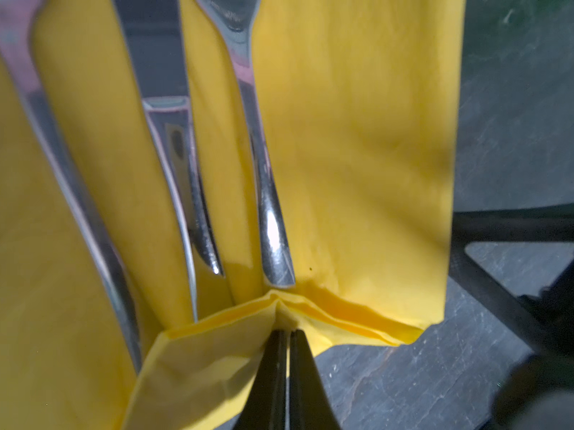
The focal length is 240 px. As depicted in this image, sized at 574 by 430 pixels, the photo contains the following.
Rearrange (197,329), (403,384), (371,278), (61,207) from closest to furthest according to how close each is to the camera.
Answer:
(61,207), (197,329), (371,278), (403,384)

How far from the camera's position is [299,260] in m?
0.094

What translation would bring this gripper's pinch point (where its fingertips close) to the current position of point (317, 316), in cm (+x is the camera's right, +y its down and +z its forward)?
(1.4, -1.0, 0.4)

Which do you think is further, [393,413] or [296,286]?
[393,413]

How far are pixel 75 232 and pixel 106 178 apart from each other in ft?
0.051

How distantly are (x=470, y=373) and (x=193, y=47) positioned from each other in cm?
26.8

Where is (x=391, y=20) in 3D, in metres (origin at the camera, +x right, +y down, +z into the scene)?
(0.037, -0.065, 0.085)

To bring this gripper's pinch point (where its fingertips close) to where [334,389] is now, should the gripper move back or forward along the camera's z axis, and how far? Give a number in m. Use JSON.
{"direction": "forward", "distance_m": 0.034}

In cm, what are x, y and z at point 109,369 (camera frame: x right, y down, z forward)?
(-5.6, 4.5, 7.6)

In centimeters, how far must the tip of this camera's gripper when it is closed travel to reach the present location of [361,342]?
4.2

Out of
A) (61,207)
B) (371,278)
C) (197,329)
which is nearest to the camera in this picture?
(61,207)

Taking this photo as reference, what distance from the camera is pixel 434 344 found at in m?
0.160

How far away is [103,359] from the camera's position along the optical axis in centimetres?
7.5

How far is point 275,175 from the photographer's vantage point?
0.272 feet

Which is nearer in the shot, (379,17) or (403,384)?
(379,17)

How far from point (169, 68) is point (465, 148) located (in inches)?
5.41

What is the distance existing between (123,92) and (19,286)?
0.176 feet

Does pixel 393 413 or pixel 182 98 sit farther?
pixel 393 413

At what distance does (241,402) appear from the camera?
96 millimetres

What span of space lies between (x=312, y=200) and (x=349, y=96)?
1.48 inches

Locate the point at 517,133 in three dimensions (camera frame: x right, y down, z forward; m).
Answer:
(0.134, -0.045, 0.140)

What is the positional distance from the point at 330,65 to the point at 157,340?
0.334 ft

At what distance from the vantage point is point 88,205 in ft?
0.207

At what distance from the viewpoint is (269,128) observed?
0.078m

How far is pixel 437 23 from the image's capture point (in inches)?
3.75

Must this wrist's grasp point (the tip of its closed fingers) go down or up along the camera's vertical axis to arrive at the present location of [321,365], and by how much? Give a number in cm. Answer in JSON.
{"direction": "down", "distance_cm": 2.1}

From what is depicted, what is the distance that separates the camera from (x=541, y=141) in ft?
0.504
